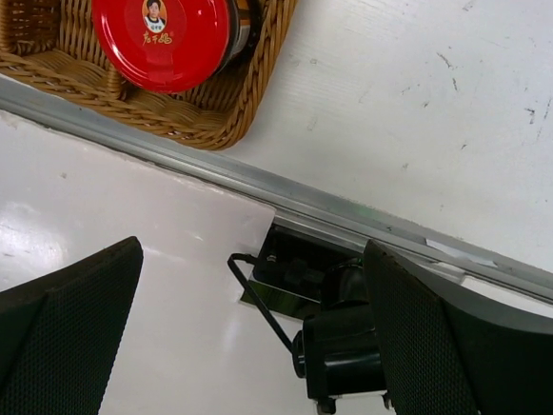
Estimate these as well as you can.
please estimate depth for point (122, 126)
The depth of point (122, 126) is 34.5 cm.
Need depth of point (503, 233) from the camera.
The photo places point (503, 233) at a depth of 36.0 cm.
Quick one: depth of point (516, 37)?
Along the camera's viewing axis, point (516, 37) is 28.3 cm out.
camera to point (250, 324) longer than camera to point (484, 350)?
yes
